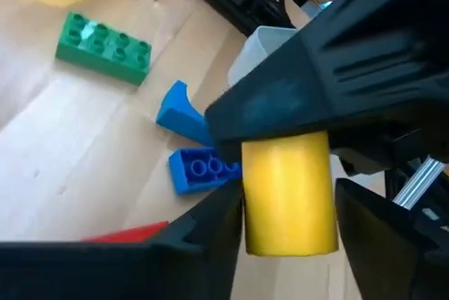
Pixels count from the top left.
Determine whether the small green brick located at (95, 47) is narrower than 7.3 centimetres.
yes
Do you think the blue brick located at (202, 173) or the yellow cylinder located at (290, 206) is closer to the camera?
the yellow cylinder
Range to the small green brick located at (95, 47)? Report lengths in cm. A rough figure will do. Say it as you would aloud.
twenty-one centimetres
